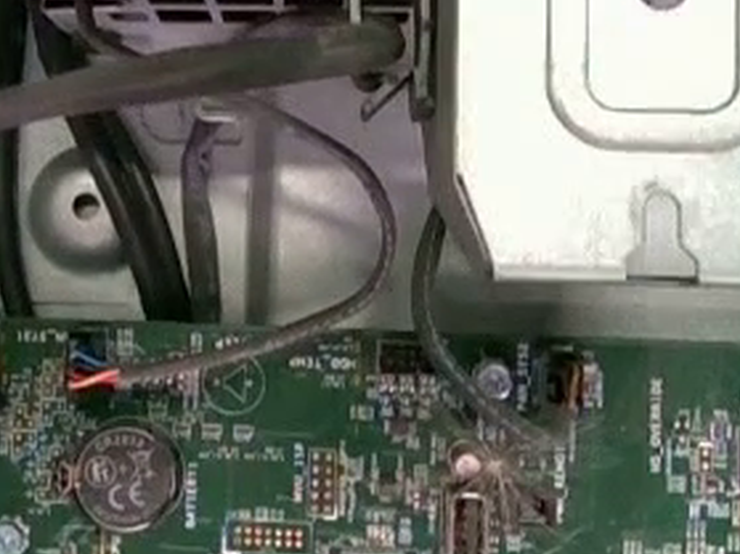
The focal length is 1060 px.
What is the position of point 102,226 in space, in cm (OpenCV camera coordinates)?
(-5.8, -1.1, 22.3)

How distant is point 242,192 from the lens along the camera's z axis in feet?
0.738

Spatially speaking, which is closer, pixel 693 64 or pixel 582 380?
pixel 693 64

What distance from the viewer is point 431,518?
0.685 feet

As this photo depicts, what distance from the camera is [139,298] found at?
22.4cm

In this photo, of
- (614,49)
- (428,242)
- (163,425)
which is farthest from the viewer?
(163,425)

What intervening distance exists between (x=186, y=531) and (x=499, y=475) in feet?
0.202

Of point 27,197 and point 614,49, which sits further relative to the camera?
point 27,197

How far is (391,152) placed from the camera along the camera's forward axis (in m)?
0.224

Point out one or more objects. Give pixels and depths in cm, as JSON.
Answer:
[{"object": "round coin battery", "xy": [125, 475], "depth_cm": 20.1}]

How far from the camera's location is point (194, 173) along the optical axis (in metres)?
0.224

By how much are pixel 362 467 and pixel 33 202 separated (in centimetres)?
9.0

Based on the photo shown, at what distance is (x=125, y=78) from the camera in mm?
124

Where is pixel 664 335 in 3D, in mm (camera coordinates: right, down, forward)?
(59, 12, 224)

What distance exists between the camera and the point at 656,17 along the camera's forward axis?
12.9cm

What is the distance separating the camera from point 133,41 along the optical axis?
0.226 m

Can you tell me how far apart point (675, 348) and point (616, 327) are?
0.015 meters

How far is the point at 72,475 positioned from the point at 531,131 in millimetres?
119
